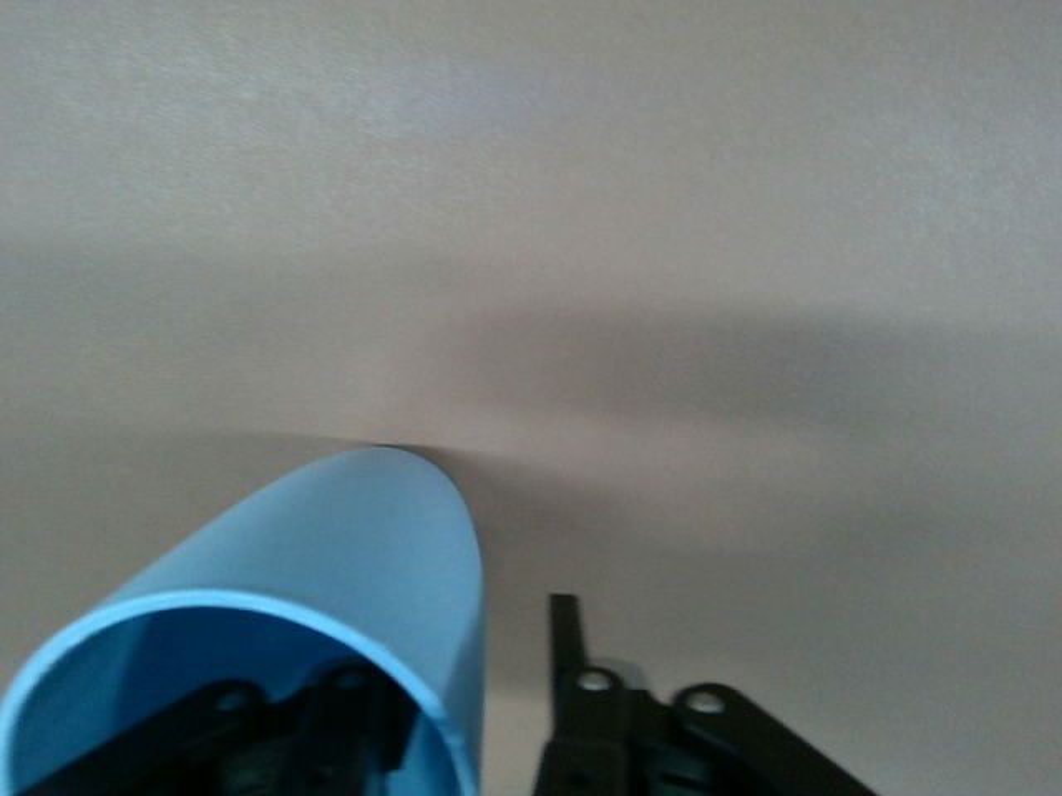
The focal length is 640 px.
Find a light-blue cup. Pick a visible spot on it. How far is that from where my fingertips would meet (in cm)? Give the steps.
Where the fingertips would meet: pixel (492, 634), depth ~ 16.4 cm
Light-blue cup: pixel (352, 556), depth ~ 11.3 cm
Ahead = object depth - fingertip depth = 11.3 - 16.4 = -5.1 cm
Right of the fingertips ~ -2.2 cm
Down from the fingertips ~ -3.2 cm
Distance = sqrt(ahead**2 + right**2 + down**2) = sqrt((-5.1)**2 + (-2.2)**2 + (-3.2)**2) = 6.4 cm
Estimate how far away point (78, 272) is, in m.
0.184
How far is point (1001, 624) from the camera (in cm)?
21.4
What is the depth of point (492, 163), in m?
0.177
